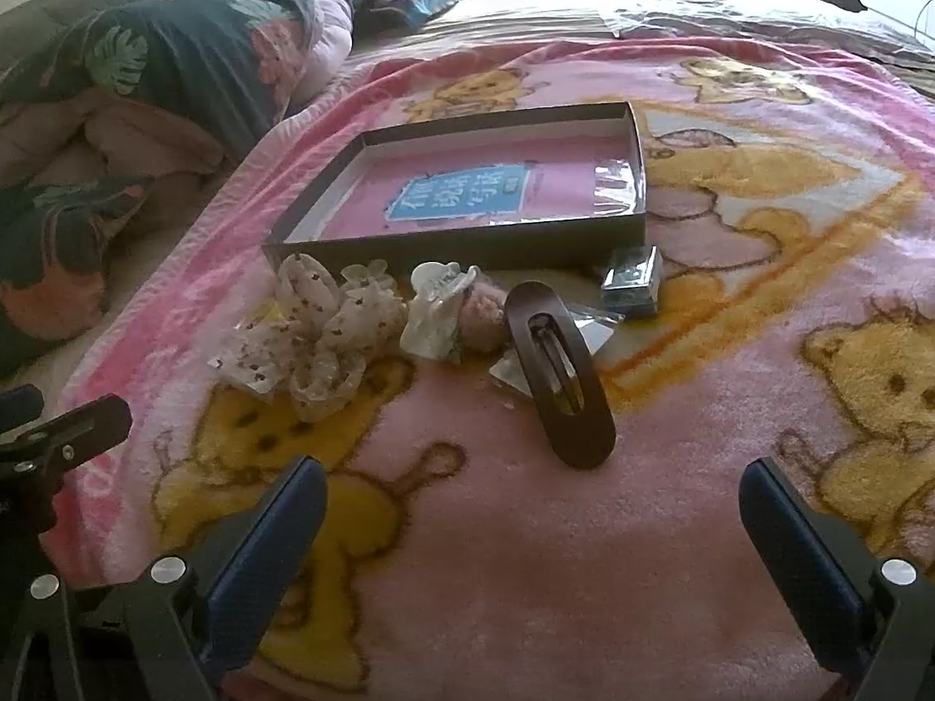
Which way, up or down in the image, would the brown oval hair clip have to slide to end up at the box at (521, 189)?
(A) down
(B) up
Answer:
B
Based on the photo, is the brown oval hair clip narrow enough to grip with fingers that open to 7.2 centimeters?
(A) Yes
(B) No
Answer:
A
What is the depth of the box at (521, 189) relative to the brown oval hair clip, as seen from the camera: closer or farther?
(A) farther
(B) closer
Answer:
A
